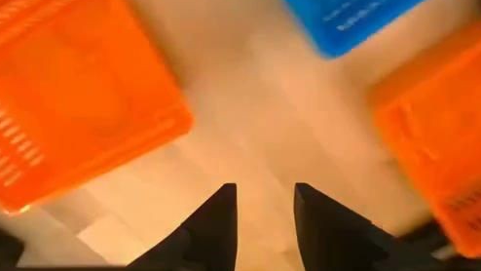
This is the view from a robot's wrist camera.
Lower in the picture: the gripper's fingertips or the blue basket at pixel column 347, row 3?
The gripper's fingertips are lower in the picture.

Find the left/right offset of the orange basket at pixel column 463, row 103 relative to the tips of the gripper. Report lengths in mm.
Looks like 160 mm right.

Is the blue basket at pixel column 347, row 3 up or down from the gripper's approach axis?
Move up.

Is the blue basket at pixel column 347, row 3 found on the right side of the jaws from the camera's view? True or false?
True.

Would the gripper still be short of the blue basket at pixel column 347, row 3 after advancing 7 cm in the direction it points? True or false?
True.

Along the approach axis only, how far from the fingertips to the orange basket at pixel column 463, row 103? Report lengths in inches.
Around 5.5 in to go.

